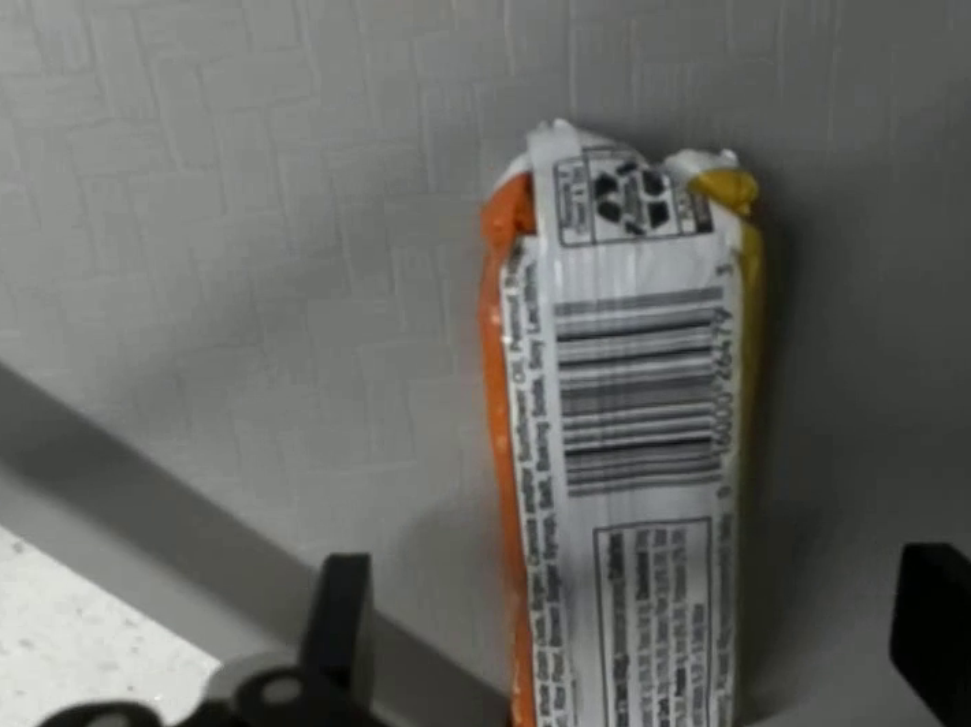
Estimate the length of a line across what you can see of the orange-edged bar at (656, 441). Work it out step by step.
Physical size ≈ 4.1 cm
Edge pixels: (488, 436), (748, 445)
Size in the image = sqrt((748 - 488)^2 + (445 - 436)^2) = 260 px
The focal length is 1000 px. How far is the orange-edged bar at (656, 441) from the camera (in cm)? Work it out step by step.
Distance from the camera = focal length * physical size / size in the image = 1000 * 4.1 / 260 = 15.8 cm
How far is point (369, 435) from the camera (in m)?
0.185
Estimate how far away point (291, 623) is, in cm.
19.3
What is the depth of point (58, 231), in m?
0.170
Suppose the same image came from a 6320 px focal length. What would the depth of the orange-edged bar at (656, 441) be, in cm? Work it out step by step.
Distance from the camera = focal length * physical size / size in the image = 6320 * 4.1 / 260 = 99.7 cm
